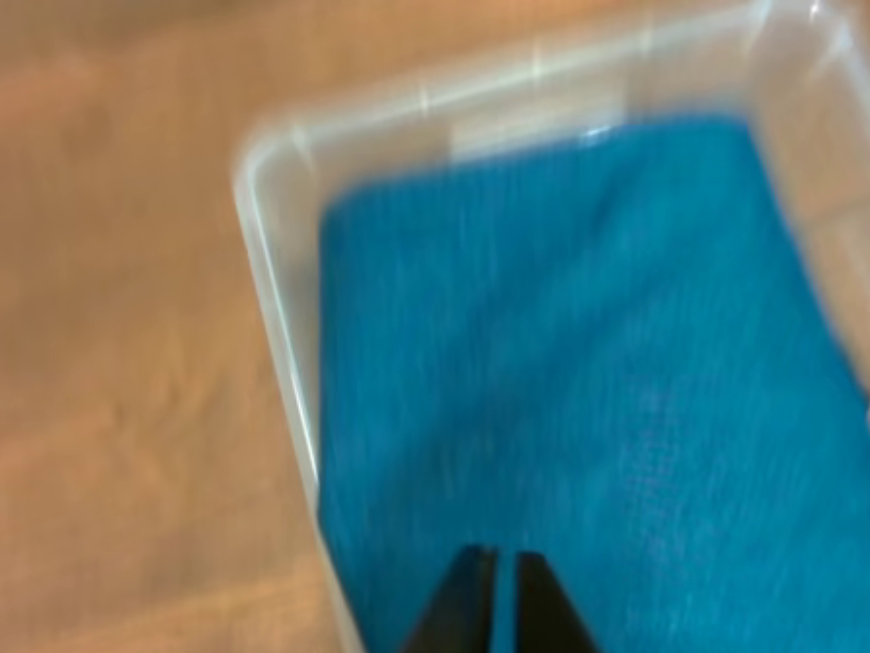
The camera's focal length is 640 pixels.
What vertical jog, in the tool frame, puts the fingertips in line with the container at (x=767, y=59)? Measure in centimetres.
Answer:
up 6.3
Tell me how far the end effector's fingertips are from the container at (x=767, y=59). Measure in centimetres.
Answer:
44.1
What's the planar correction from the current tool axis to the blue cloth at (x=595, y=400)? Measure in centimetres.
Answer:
right 3.9 / down 5.8
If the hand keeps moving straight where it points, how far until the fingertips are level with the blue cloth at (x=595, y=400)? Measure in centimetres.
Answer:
15.1
